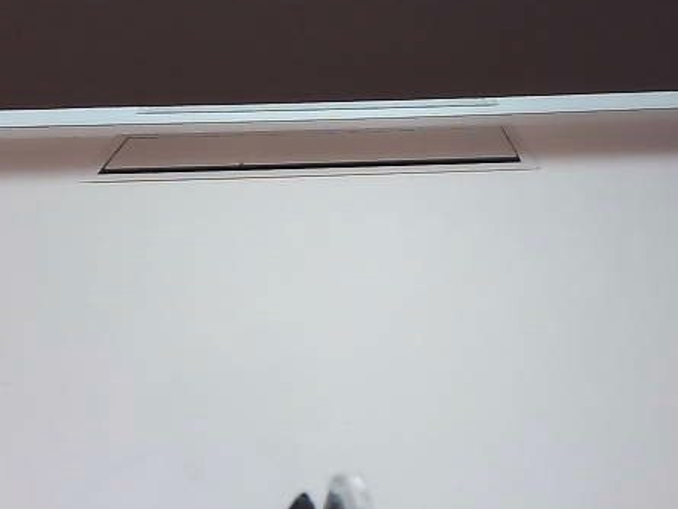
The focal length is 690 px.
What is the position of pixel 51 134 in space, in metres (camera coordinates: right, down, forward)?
(-0.284, -0.119, 0.708)

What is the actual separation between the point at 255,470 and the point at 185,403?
60 mm

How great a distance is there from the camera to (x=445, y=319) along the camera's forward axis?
40.2 centimetres

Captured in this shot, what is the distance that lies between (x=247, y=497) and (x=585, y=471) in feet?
0.478

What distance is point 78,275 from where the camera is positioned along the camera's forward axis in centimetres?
46.6

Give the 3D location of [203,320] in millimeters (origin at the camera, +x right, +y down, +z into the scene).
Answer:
(-79, 39, 413)

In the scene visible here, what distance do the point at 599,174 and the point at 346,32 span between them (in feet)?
0.897

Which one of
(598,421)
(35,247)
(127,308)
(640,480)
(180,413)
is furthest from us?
(35,247)

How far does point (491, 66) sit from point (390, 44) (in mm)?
103

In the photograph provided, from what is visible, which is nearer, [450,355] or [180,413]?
[180,413]

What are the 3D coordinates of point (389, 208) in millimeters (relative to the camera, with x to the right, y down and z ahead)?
(39, -36, 532)

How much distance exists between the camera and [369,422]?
1.090ft

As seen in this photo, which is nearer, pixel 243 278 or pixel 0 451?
pixel 0 451

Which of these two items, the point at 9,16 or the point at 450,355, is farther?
the point at 9,16

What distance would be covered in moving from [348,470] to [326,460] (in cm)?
1.1

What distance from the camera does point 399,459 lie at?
31.2cm

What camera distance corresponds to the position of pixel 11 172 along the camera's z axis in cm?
62.7

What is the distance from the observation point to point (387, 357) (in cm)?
37.4

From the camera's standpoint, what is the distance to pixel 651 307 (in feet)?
1.321

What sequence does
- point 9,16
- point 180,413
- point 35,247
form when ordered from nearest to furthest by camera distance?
point 180,413 < point 35,247 < point 9,16

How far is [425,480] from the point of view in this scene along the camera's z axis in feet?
0.986

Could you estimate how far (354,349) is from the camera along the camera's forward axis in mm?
382

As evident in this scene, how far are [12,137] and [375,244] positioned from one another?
1.401 feet
